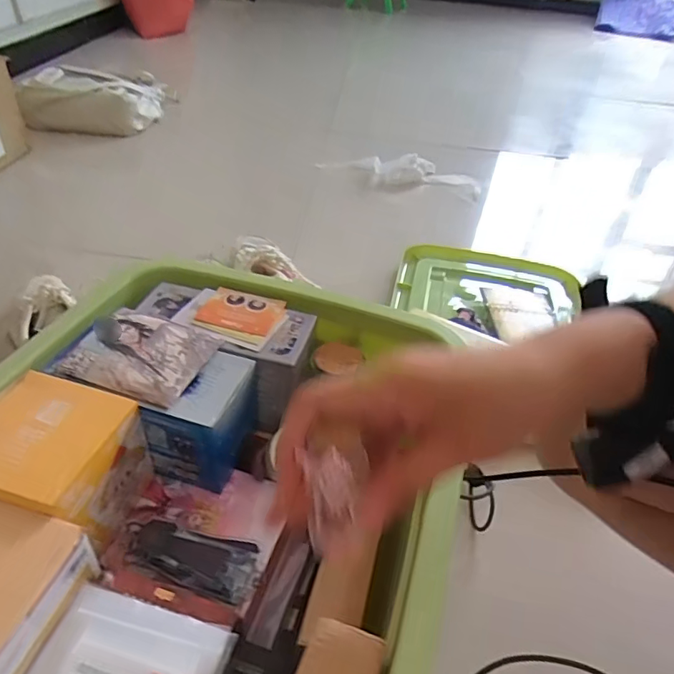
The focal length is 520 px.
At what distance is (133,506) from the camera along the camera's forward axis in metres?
0.409

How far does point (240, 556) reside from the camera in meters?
0.364

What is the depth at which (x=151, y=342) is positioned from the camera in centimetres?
41.3

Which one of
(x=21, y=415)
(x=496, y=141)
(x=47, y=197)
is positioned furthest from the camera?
(x=496, y=141)

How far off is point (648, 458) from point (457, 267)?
76.7 cm

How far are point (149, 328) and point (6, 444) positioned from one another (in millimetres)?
135

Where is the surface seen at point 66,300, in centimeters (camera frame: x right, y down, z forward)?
(-39.6, -5.4, 75.6)

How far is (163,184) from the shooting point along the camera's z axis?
1.592m

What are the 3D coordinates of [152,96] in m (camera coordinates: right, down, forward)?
(-0.558, -0.726, 1.561)

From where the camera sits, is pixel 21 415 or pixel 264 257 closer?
pixel 21 415

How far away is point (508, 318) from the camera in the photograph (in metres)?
0.885

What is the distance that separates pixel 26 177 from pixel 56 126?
26.5cm

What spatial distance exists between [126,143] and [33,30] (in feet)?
3.550

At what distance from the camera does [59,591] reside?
289 mm

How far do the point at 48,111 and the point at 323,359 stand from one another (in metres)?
1.388

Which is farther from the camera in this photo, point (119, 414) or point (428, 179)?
point (428, 179)

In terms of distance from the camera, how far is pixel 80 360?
1.293ft

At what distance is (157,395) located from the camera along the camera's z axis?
0.375 metres

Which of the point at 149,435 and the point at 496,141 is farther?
the point at 496,141

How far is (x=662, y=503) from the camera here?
14.50 inches

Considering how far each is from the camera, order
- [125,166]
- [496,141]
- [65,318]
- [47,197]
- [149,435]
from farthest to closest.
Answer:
[496,141] → [125,166] → [47,197] → [65,318] → [149,435]

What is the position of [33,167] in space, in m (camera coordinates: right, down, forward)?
(-0.755, -0.421, 1.287)

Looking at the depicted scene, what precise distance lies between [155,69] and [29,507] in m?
2.223
